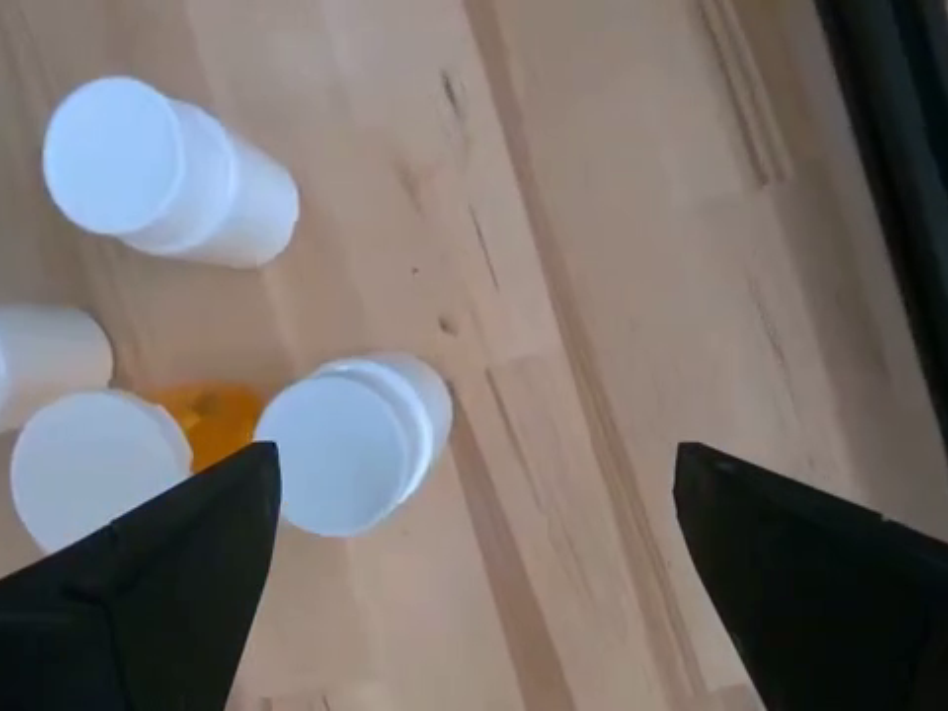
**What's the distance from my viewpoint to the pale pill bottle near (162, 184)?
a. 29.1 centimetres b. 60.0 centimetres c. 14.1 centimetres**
c.

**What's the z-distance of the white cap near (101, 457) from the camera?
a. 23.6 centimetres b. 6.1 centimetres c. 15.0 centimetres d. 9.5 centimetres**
c.

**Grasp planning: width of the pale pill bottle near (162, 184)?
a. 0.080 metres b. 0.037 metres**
b.

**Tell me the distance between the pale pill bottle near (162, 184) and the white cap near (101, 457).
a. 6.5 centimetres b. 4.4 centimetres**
a.

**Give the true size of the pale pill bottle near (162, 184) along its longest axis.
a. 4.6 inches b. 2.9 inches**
b.

